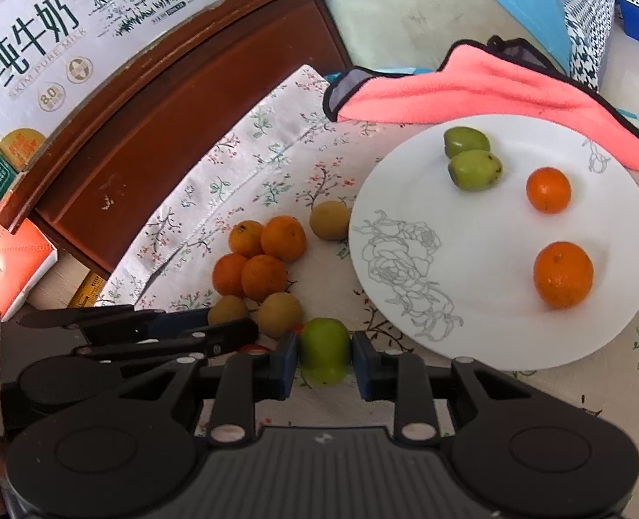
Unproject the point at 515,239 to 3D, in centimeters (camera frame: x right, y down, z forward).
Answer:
(11.6, -1.2, 16.8)

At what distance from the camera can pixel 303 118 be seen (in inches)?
14.11

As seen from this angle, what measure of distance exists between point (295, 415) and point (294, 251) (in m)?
0.109

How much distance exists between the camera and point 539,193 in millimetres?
157

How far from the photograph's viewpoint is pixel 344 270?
0.211 metres

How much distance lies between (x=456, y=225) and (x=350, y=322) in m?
0.090

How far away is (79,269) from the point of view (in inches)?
15.54

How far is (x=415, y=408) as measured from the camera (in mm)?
65

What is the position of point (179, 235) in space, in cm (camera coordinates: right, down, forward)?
(-14.9, -2.6, 32.4)

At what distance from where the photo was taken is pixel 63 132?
21.8 cm

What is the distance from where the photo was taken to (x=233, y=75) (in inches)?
12.90

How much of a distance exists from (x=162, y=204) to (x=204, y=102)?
0.407 feet

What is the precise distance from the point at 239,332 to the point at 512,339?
0.151 m

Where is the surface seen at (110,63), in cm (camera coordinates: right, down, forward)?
(-22.8, -21.3, 25.0)

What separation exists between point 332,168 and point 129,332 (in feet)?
0.691

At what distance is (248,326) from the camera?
19.5 centimetres

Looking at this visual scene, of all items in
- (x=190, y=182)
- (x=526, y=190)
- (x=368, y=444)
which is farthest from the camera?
(x=190, y=182)

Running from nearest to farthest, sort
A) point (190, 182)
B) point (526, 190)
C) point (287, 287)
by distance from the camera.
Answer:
point (526, 190) → point (287, 287) → point (190, 182)

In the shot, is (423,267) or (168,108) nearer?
(423,267)

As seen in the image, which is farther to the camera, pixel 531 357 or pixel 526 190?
pixel 526 190

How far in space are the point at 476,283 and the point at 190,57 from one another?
0.346m

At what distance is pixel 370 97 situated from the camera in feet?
0.920

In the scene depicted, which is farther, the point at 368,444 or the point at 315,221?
the point at 315,221
